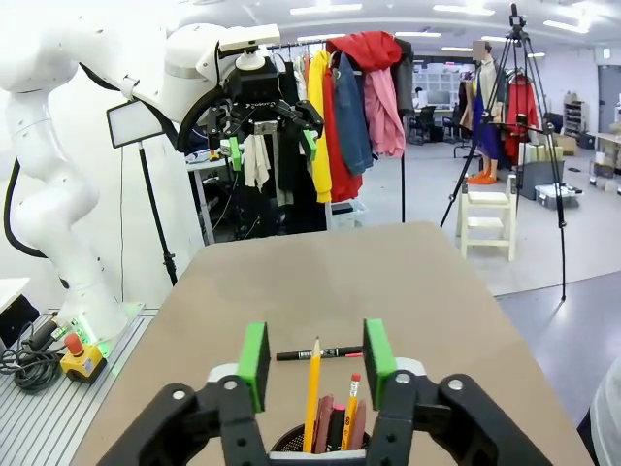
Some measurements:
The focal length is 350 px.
Q1. Give me the depth of the surface at 325,63.
A1. About 62.9 in.

Q2. Need the closer of the surface at 187,48 and the surface at 268,290 to the camera.
A2. The surface at 187,48.

Q3. Range to the surface at 413,310?
A3. About 21.3 in.

Q4. The surface at 213,316 — depth?
A4. About 23.3 in.

Q5. How far apart, point to point, are the surface at 213,316 and the surface at 268,290?
A5. About 4.5 in.

